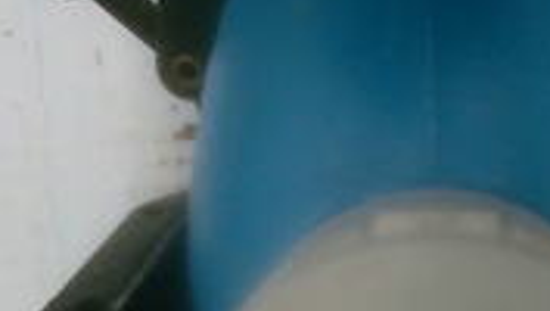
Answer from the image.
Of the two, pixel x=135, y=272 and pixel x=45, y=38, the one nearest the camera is pixel x=135, y=272.
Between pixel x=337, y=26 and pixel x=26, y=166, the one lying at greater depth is pixel x=26, y=166.
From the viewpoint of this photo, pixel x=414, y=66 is 6.4 centimetres away.
